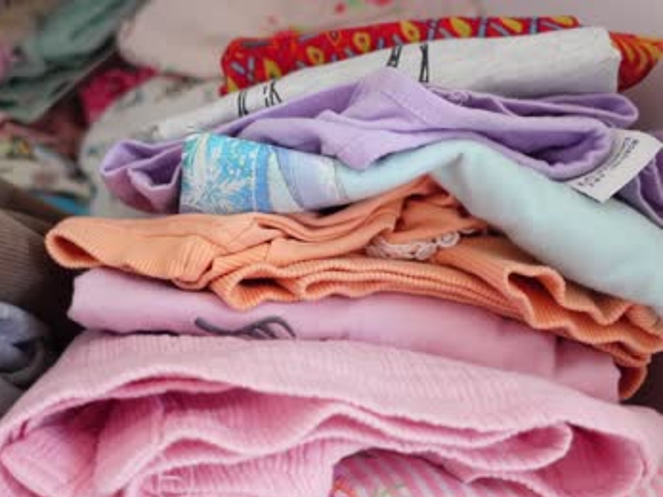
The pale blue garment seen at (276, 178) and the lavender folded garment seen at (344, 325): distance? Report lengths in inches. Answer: 2.7in
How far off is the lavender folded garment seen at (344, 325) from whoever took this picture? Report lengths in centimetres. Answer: 61.2cm
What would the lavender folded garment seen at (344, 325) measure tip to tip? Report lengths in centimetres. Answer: 23.0cm
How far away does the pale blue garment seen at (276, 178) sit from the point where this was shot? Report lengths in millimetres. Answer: 619mm
